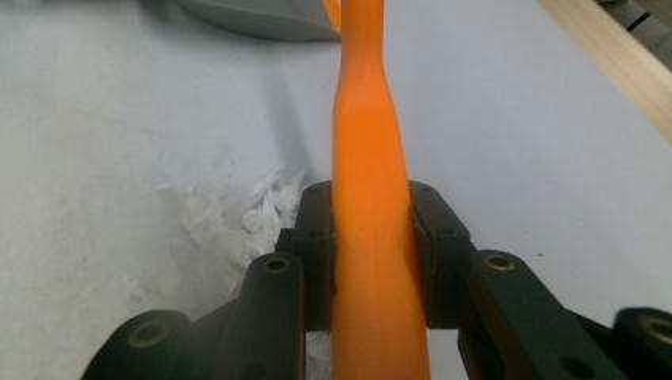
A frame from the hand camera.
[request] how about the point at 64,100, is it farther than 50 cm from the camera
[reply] no
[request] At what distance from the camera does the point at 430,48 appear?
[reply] About 26.8 cm.
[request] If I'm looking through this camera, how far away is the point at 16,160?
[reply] I'd say 18.7 cm.
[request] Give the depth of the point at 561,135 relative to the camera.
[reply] Depth: 23.1 cm.
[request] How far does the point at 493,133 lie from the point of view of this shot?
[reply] The point at 493,133 sits about 22.7 cm away.
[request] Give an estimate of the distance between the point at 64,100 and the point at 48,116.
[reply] About 1.4 cm apart.
